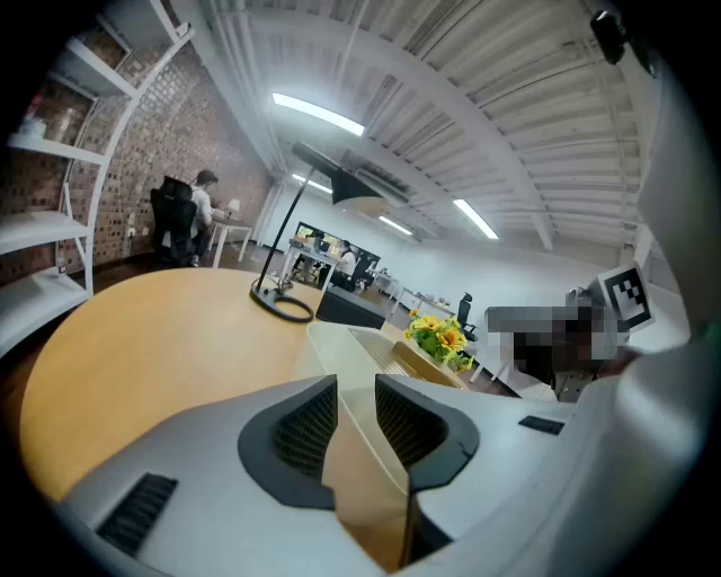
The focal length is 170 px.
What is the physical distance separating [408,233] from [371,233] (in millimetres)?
1241

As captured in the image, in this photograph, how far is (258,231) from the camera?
476.3 centimetres

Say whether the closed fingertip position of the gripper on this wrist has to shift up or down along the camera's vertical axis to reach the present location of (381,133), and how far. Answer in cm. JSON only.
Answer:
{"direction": "up", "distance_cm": 253.3}

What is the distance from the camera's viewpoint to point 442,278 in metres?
4.531

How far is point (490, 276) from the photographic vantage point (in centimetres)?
340.0

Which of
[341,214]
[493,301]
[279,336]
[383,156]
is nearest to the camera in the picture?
[279,336]

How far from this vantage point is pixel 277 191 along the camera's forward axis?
4.643 m

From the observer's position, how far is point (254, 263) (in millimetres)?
3221

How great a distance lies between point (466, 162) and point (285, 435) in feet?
10.688

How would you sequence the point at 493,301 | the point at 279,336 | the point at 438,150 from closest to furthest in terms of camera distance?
the point at 279,336 < the point at 438,150 < the point at 493,301

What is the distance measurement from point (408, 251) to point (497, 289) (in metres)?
3.177

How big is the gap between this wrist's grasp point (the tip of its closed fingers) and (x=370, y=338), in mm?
142

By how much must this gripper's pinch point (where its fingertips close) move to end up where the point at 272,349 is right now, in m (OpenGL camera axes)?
(-0.186, -0.074, -0.198)

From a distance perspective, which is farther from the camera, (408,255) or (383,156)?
(408,255)

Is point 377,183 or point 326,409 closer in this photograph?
point 326,409

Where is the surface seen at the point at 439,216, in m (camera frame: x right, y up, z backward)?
(2.172, 1.915, -4.242)

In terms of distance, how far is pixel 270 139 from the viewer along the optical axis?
2649 mm

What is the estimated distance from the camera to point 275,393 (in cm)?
7.4

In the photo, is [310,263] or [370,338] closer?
[370,338]

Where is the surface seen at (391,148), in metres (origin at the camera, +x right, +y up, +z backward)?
(0.537, 2.426, -2.475)

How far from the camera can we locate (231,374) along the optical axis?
208 millimetres

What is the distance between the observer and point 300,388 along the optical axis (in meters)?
0.085

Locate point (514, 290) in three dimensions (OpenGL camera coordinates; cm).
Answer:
(322.2, -7.7, -286.5)

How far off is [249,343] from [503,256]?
4.643 meters

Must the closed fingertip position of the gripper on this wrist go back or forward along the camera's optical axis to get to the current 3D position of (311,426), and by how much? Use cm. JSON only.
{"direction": "back", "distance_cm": 3.7}

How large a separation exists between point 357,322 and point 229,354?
13.66 inches

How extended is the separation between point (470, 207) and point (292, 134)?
3.820 meters
